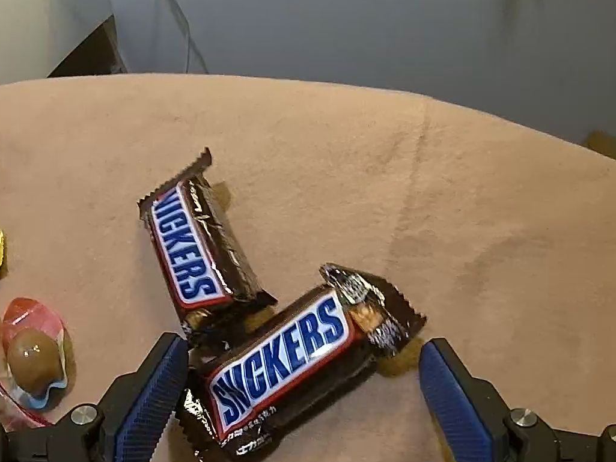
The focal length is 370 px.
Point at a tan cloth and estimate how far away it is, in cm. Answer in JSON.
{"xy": [585, 283], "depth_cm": 12.8}
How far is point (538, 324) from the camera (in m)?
0.123
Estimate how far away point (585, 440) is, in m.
0.061
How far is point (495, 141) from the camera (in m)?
0.169
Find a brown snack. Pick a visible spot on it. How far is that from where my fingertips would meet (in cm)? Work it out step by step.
Where the fingertips would meet: pixel (302, 347), depth ~ 12.9 cm
Brown snack: pixel (327, 340), depth ~ 10.6 cm
Ahead = object depth - fingertip depth = 10.6 - 12.9 = -2.3 cm
Right of the fingertips ~ 0.7 cm
Down from the fingertips ~ -0.8 cm
Total distance = sqrt(ahead**2 + right**2 + down**2) = sqrt((-2.3)**2 + 0.7**2 + (-0.8)**2) = 2.5 cm
